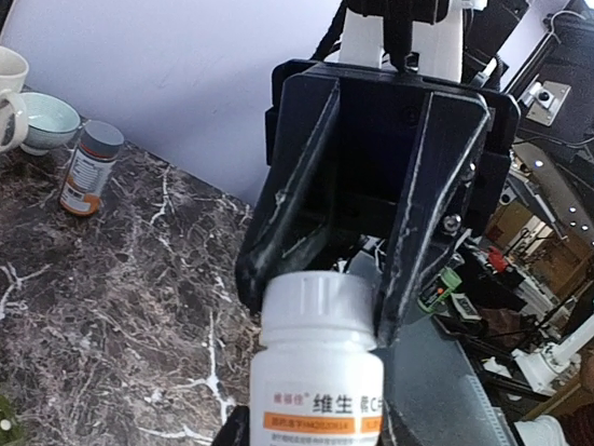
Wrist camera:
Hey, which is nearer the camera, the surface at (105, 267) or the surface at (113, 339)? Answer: The surface at (113, 339).
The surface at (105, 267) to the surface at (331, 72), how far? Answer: 34.9 cm.
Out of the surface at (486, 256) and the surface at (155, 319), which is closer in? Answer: The surface at (155, 319).
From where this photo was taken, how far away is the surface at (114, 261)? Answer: 38.9 cm.
